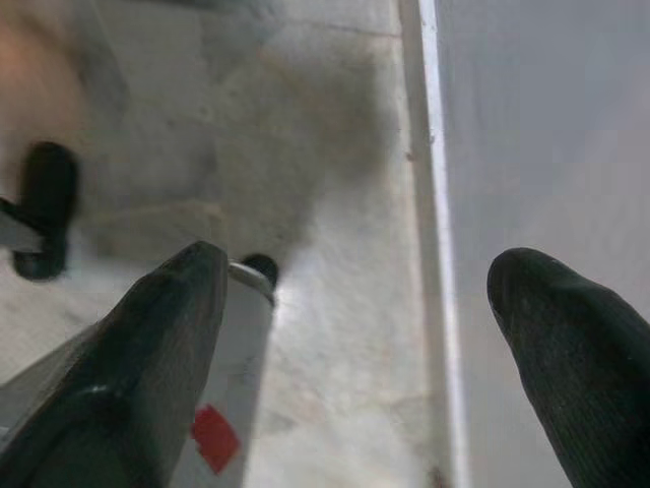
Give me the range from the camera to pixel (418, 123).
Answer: About 0.581 m.
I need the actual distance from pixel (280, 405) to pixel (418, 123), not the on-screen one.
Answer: Around 0.476 m.
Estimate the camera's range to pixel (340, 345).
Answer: That's 0.643 m.
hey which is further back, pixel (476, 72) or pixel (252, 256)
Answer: The more distant is pixel (252, 256).
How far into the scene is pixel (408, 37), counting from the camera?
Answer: Depth: 0.585 m.
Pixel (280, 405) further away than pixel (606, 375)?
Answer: Yes
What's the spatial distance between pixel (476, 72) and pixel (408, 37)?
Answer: About 0.194 m, straight-line.
